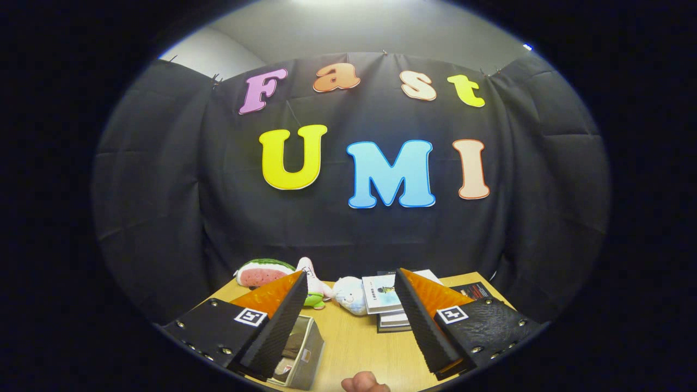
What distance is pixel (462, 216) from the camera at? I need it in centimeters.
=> 71.1 cm
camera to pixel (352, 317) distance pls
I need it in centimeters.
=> 48.3 cm
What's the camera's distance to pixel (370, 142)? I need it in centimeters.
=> 72.0 cm
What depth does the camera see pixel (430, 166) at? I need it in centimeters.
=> 70.6 cm
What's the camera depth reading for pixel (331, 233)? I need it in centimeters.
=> 75.4 cm
